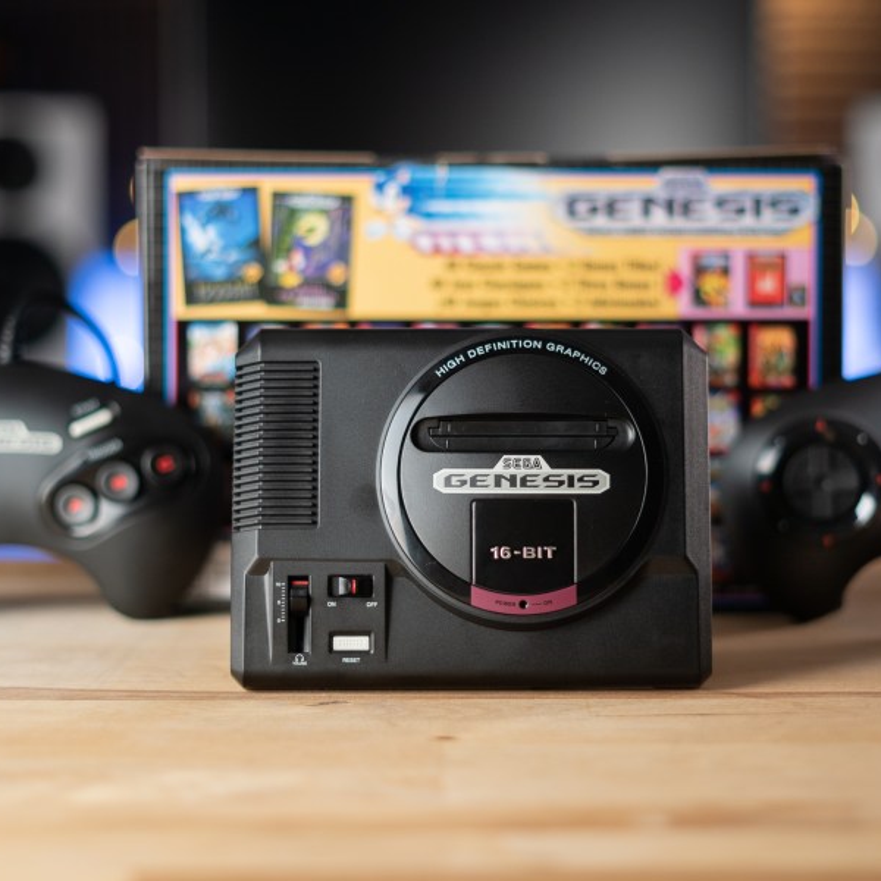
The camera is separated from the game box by 62.4 centimeters.
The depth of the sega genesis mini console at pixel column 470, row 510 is 48.9 centimeters.
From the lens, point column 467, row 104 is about 159.6 centimeters away.
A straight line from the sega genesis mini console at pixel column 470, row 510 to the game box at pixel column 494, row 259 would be 16.2 centimeters long.
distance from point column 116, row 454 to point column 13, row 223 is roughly 147.5 centimeters
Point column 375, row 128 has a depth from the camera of 159.6 centimeters.
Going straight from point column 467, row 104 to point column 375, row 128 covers 9.3 centimeters.
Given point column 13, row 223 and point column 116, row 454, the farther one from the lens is point column 13, row 223.
